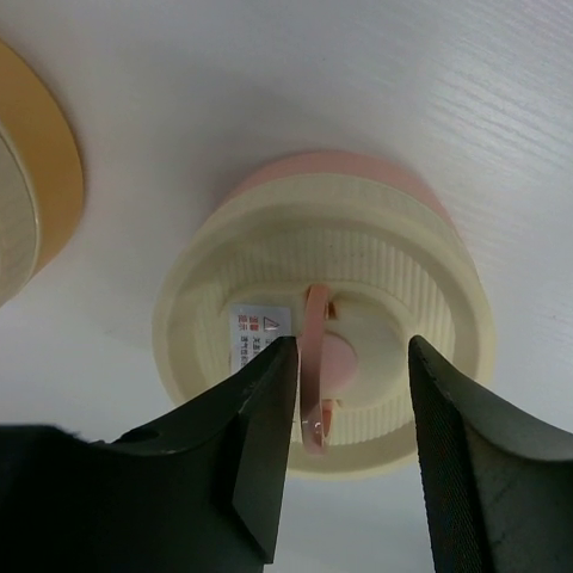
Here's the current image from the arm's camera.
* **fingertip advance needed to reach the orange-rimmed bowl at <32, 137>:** 6 cm.
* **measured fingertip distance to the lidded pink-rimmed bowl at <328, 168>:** 6 cm.
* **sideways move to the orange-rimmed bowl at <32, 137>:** Left: 11 cm.
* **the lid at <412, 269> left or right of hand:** Right.
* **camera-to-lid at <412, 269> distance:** 14 cm.
